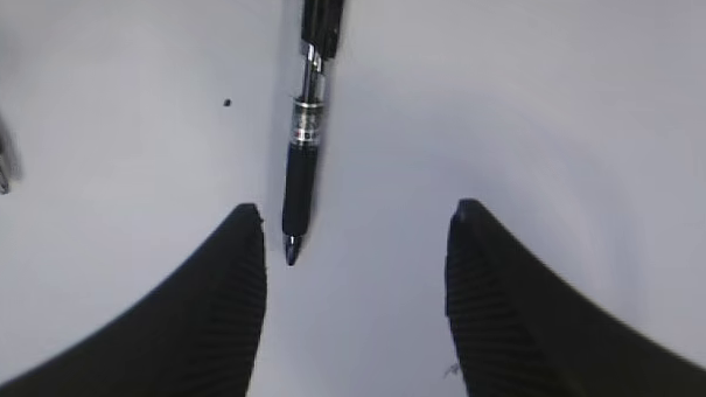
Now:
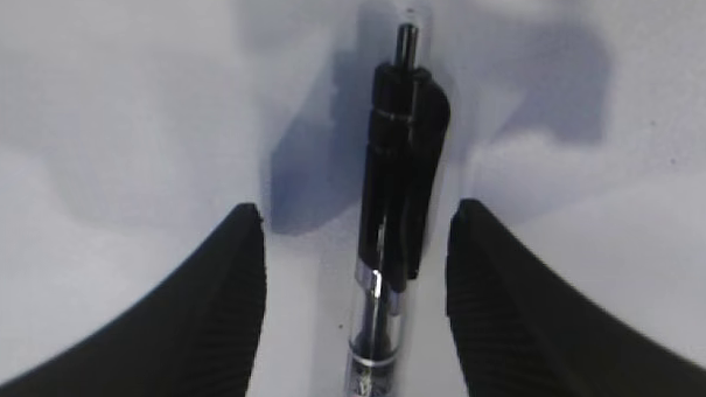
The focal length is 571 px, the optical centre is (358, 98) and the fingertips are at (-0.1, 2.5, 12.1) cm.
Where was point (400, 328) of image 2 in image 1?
[326, 88]
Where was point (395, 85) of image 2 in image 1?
out of view
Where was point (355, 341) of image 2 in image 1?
[297, 94]
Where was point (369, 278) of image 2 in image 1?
[306, 49]
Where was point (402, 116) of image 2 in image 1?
out of view
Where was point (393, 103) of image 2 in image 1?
out of view
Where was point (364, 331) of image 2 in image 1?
[303, 89]
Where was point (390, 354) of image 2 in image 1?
[318, 102]
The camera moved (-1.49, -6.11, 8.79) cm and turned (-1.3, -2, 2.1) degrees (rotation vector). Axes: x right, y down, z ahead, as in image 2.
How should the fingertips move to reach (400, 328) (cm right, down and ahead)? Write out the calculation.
Match in image 1: (326, 88)
Lens distortion: small
With the camera's turn undone = (326, 88) rotated by (1.3, 2, -2.1) degrees = (345, 76)
Parallax in y = 76 - 328 = -252 px
Pixels from centre = 76 - 98 = -22 px
Depth = (focal length × move down - pixels from centre × move ahead) / parallax = (571 × (-6.11) - (-22) × 8.79) / (-252) = (-3488.81 - (-193.38)) / (-252) = -3295.43 / (-252) = 13.1 cm
Right of the camera = (x - centre x) × depth / focal length = (400 - 358) × 13.1 / 571 = 1.0 cm
Down from the camera = (y - centre y) × depth / focal length = (328 - 98) × 13.1 / 571 = 5.3 cm
From the fingertips = (right, down, depth) - fingertips = (1.0, 5.3, 13.1) - (-0.1, 2.5, 12.1) = (1.1, 2.8, 1.0) cm
Between the fingers? no
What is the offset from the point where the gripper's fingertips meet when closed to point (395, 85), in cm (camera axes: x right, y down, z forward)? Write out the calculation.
Match in image 1: out of view, so can't triangulate
Depth ≈ 11.2 cm
Right of the camera = (x - centre x) × depth / focal length = (395 - 358) × 11.2 / 571 = 0.7 cm
Down from the camera = (y - centre y) × depth / focal length = (85 - 98) × 11.2 / 571 = -0.3 cm
From the fingertips = (right, down, depth) - fingertips = (0.7, -0.3, 11.2) - (-0.1, 2.5, 12.1) = (0.8, -2.8, -0.9) cm
Between the fingers? no
